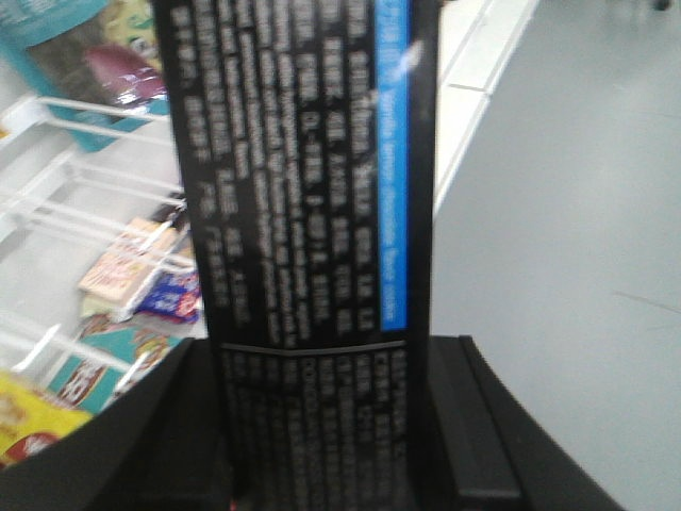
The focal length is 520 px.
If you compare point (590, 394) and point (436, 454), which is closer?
point (436, 454)

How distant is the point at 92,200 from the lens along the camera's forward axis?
2.624ft

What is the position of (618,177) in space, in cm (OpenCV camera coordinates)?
(89.6, -17.6, 162.9)

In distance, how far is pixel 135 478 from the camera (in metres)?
0.070

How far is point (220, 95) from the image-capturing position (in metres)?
0.066

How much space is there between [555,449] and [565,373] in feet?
4.277

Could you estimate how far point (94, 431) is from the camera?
7.5cm

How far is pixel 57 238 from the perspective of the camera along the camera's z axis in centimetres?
75.9

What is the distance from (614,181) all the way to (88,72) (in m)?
1.527

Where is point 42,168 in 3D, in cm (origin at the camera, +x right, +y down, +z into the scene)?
(-37.5, -8.6, 69.6)

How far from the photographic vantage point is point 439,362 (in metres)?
0.094

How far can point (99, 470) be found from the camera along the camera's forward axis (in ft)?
0.220

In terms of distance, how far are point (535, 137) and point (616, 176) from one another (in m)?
0.282

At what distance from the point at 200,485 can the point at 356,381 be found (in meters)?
0.026

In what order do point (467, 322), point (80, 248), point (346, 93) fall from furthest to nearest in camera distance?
point (467, 322), point (80, 248), point (346, 93)

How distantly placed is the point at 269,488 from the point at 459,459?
3.3cm

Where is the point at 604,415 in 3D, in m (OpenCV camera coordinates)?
(0.605, 0.395, 1.155)

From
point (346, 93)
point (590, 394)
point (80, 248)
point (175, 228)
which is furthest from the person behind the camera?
point (590, 394)

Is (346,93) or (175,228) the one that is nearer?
(346,93)

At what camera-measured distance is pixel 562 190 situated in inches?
63.45

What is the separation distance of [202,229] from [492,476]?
5.1cm

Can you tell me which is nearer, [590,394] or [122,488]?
[122,488]

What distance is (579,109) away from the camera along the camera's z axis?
1864mm
